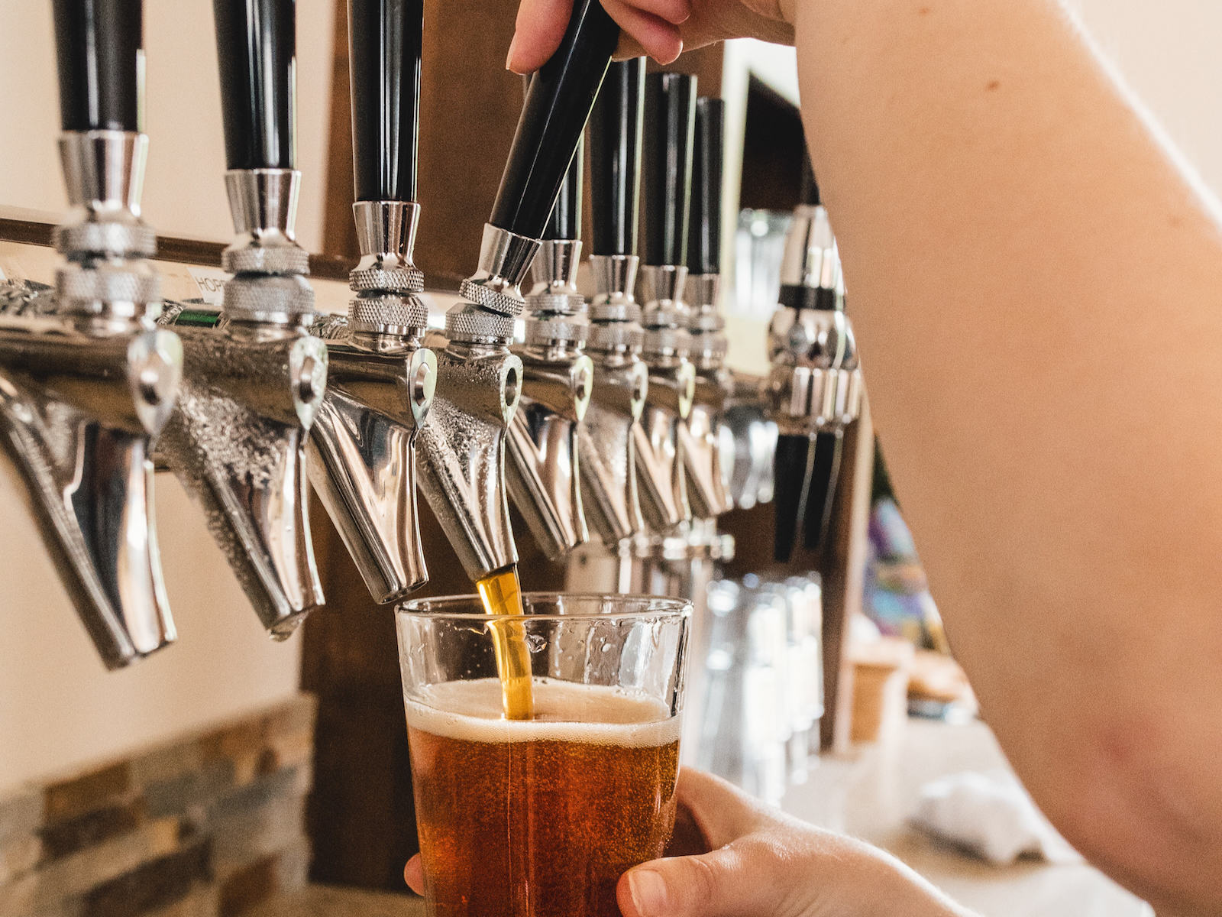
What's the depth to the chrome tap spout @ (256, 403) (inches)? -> Depth: 25.3 inches.
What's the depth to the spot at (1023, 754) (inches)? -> Depth: 26.0 inches.
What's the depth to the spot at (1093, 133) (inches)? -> Depth: 25.7 inches.
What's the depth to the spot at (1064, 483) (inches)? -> Depth: 25.4 inches.
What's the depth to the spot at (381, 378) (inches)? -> Depth: 27.0 inches.
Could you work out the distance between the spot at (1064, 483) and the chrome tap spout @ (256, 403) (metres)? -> It's about 0.274 metres.
